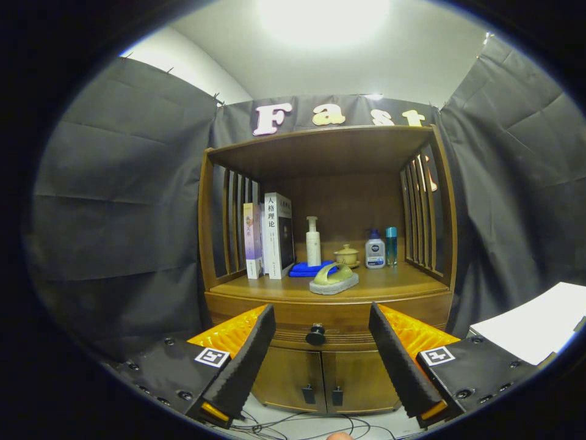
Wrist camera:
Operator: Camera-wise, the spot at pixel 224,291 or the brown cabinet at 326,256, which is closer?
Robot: The spot at pixel 224,291.
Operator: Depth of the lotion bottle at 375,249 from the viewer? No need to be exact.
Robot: 56 centimeters.
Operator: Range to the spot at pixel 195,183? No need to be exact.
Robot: 103 centimeters.
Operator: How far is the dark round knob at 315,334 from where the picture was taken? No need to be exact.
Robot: 32 centimeters.
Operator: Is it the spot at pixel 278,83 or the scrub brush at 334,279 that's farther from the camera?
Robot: The spot at pixel 278,83.
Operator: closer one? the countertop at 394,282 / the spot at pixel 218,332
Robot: The spot at pixel 218,332.
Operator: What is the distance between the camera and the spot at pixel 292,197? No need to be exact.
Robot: 76 centimeters.
